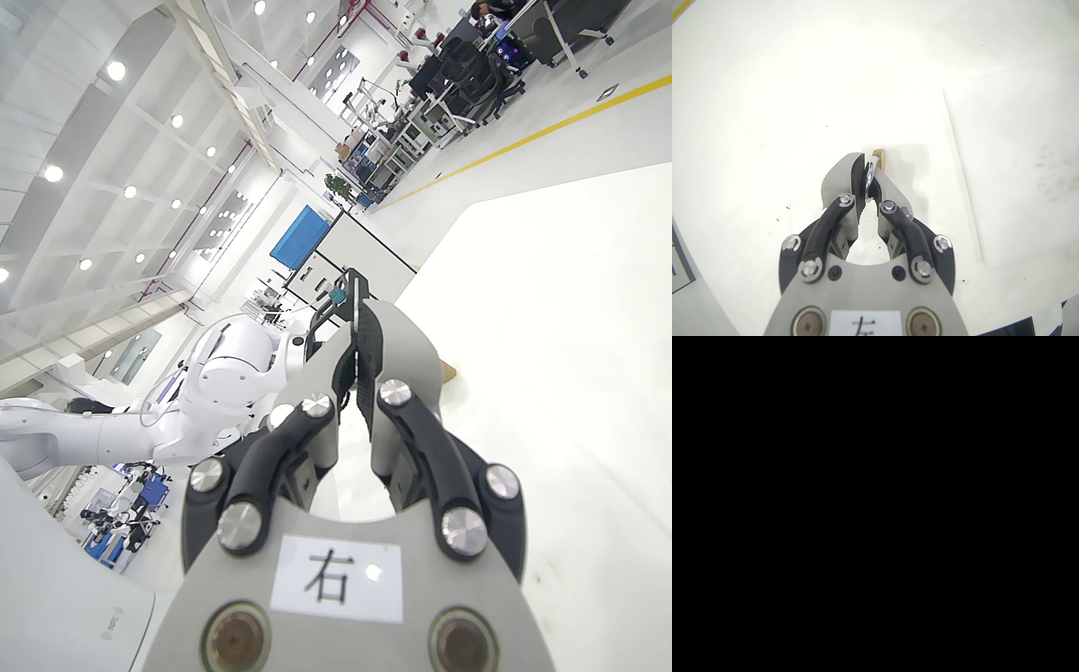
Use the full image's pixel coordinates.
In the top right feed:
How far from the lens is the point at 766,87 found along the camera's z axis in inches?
6.93

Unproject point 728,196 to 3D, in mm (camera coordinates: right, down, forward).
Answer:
(-198, 40, 202)

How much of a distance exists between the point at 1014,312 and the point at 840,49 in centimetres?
38.7

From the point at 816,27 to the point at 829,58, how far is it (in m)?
0.039

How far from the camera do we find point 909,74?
0.154 m

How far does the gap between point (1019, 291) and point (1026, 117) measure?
0.207 meters

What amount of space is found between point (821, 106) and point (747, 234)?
20.5 centimetres

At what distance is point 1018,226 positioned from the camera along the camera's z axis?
0.156m

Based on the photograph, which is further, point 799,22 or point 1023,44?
point 799,22

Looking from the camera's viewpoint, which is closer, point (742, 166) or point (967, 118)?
point (967, 118)

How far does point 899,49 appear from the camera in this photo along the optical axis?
0.152 meters

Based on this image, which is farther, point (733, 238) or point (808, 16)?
point (733, 238)

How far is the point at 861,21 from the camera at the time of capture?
0.504ft

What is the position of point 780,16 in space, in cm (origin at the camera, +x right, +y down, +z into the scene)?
(-10.5, -18.1, 16.4)

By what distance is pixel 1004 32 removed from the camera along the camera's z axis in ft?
0.446

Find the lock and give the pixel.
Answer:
[881, 160]

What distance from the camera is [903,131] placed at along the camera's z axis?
6.35 inches

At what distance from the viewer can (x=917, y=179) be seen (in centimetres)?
16.5
